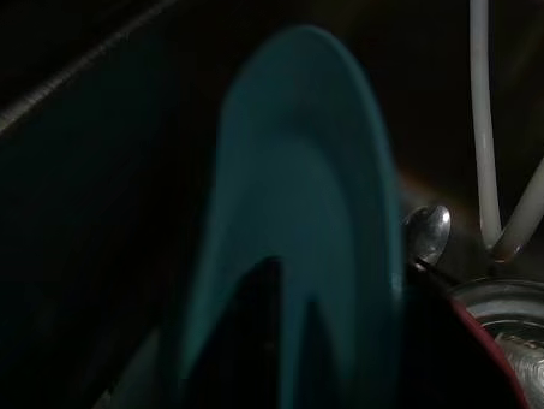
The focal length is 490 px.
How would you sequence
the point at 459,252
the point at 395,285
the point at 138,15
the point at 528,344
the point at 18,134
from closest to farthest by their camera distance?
the point at 395,285, the point at 18,134, the point at 138,15, the point at 528,344, the point at 459,252

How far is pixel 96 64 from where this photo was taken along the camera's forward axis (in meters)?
0.164

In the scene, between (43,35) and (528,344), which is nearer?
(43,35)

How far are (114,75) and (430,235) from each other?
0.298 m

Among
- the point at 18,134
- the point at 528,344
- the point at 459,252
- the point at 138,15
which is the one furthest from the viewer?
the point at 459,252

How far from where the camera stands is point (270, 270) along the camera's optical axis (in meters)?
0.090

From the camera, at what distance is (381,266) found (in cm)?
8.9

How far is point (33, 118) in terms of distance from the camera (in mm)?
148

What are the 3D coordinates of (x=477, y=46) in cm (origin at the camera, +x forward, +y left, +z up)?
(29.7, -13.0, 10.0)

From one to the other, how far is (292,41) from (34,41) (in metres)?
0.079

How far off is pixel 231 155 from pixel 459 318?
0.128 meters

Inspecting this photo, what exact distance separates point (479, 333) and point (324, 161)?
0.264 ft

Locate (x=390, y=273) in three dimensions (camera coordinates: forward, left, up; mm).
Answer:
(84, -21, -12)

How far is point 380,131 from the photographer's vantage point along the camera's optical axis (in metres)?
0.107

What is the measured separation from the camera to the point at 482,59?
0.979 ft

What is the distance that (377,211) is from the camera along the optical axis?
9.8cm

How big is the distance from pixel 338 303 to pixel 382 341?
2.9cm

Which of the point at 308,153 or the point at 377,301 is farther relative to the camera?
the point at 308,153

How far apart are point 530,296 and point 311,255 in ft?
0.835

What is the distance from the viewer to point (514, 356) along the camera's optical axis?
1.017ft

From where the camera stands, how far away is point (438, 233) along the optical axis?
394mm

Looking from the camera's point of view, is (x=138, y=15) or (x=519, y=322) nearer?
(x=138, y=15)

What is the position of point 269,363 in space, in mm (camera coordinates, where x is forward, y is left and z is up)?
(73, 0, -24)
